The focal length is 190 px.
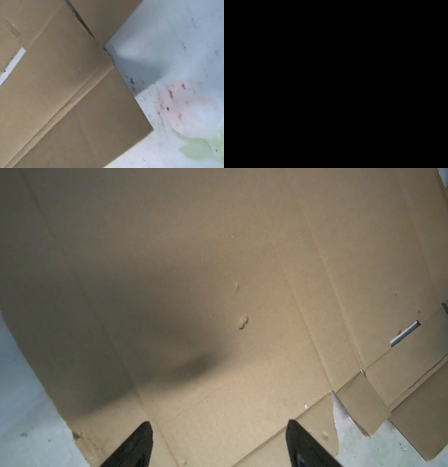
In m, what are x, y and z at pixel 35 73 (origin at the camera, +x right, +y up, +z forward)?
(-0.064, 0.008, 0.151)

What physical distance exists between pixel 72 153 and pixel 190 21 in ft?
0.38

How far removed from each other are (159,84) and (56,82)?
3.09 inches

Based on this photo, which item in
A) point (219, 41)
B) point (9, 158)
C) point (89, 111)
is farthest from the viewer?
point (9, 158)

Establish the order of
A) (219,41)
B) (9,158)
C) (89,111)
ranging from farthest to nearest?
1. (9,158)
2. (89,111)
3. (219,41)

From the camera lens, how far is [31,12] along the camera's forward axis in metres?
0.14

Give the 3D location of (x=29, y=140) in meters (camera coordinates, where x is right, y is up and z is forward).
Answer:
(-0.074, -0.047, 0.163)

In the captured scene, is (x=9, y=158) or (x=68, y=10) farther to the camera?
(x=9, y=158)

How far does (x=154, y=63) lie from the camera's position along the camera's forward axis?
127 mm

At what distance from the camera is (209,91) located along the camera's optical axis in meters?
0.12

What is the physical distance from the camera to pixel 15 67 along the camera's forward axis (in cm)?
15.5

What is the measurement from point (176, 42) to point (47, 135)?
12.2 cm

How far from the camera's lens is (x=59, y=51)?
0.14 m

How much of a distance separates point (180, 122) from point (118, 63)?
5.8 centimetres

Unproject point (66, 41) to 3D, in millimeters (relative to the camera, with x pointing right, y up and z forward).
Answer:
(-35, 30, 139)

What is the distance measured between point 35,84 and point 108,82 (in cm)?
6.4

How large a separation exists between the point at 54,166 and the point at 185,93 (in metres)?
0.11

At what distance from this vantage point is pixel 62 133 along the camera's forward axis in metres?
0.15

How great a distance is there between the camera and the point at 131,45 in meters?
0.13

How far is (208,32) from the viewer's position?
117 mm

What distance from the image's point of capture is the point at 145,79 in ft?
0.43

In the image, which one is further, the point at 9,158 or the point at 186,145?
the point at 9,158

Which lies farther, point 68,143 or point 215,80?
point 68,143
